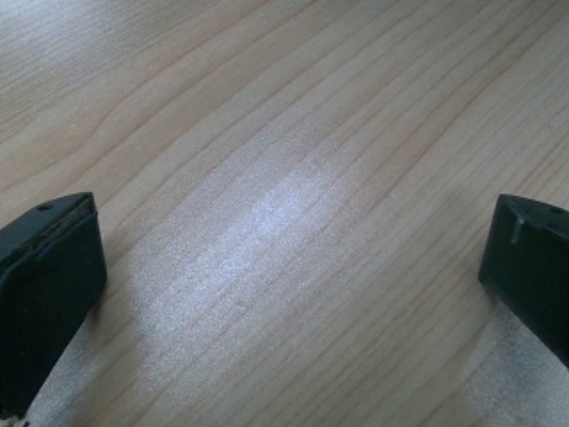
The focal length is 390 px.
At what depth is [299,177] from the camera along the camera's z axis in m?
0.107

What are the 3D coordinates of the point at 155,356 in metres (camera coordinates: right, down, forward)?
(-0.030, 0.033, 0.087)

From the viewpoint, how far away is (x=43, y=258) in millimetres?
63

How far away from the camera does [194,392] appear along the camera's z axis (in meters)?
0.084

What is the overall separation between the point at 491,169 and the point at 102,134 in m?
0.111

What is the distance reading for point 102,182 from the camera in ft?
0.337

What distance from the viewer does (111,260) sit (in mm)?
95

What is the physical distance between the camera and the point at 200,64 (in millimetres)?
120

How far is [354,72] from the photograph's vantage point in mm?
122

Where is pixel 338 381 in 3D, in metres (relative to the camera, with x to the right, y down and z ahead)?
(0.012, 0.038, 0.087)

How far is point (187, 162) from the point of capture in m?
0.107

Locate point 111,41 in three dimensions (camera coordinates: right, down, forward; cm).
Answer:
(-5.7, -5.6, 12.2)

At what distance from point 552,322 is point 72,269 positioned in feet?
0.291

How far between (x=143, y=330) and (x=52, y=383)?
2.2 cm

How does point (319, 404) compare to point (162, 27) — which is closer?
point (319, 404)

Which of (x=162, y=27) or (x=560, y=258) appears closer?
(x=560, y=258)

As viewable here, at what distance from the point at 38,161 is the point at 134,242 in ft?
0.127

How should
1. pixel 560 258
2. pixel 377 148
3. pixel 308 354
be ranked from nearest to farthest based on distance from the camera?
pixel 560 258 → pixel 308 354 → pixel 377 148

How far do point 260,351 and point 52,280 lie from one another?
0.046 m

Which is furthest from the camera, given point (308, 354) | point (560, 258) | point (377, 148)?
point (377, 148)

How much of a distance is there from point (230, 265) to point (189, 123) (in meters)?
0.045

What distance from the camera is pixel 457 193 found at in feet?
0.351
